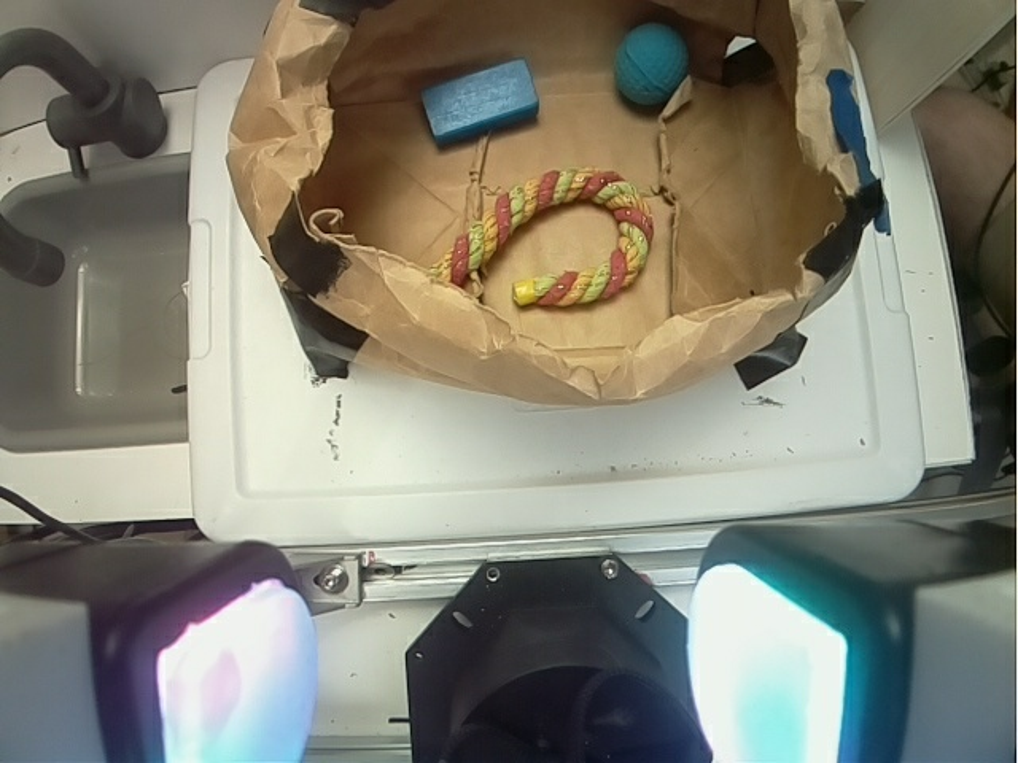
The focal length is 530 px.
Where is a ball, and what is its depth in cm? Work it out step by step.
Location: (651, 64)
Edges: (614, 65), (687, 65)
Size in pixels = 687 − 614 = 73 px
Real size ≈ 3.8 cm
Distance from the camera = focal length × real size / size in pixels = 530 × 3.8 / 73 = 27.6 cm
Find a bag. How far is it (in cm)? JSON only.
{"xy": [479, 342], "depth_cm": 16.5}
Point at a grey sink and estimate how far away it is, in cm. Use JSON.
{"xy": [81, 333], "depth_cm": 31.6}
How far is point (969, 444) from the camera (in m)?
0.27
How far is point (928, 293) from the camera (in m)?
0.28
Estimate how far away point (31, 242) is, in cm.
30.8
